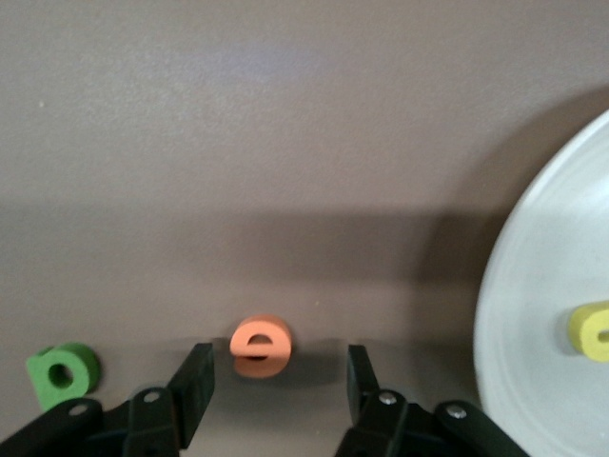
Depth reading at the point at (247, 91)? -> 0.144 m
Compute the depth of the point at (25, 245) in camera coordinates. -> 0.152 m
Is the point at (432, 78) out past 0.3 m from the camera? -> no
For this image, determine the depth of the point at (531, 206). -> 0.143 m
